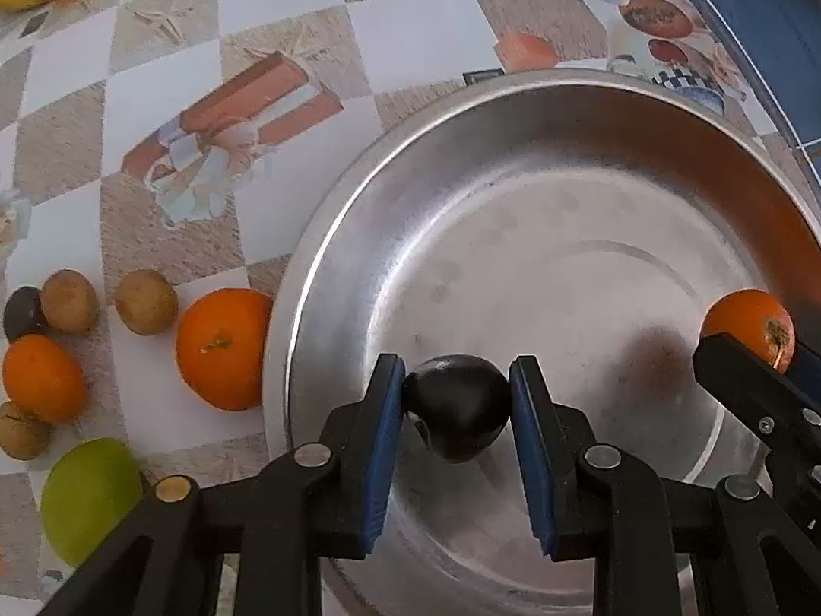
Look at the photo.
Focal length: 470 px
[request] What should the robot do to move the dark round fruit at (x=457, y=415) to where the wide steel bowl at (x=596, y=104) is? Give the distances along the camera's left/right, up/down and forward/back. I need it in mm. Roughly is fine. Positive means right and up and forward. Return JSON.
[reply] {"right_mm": 57, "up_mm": 99, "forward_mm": 66}
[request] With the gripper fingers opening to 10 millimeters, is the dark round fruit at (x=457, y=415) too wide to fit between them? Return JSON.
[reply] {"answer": true}
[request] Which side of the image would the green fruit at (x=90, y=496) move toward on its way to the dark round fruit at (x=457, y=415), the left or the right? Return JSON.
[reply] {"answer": "right"}
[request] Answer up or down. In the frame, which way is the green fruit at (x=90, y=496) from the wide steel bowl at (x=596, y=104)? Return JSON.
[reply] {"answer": "down"}
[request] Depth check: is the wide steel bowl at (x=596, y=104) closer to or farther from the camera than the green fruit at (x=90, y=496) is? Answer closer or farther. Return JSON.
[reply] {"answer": "farther"}
